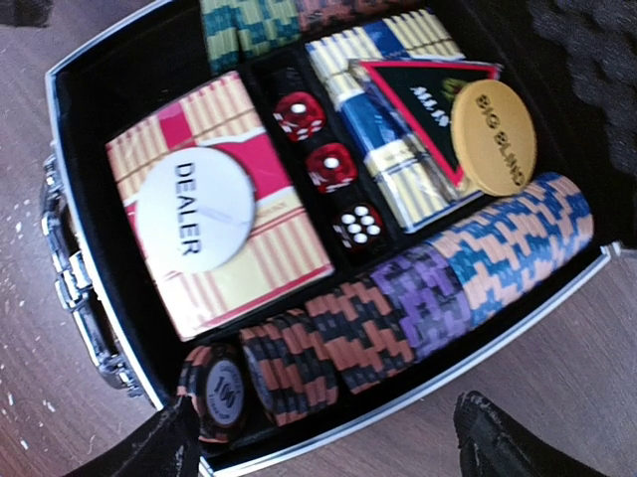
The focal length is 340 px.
The scene depth at pixel x=140, y=17 is 0.118 m.
The range from the camera to pixel x=576, y=191 is 0.109 m.
The z-distance from the camera to pixel x=267, y=320 is 0.121 m.
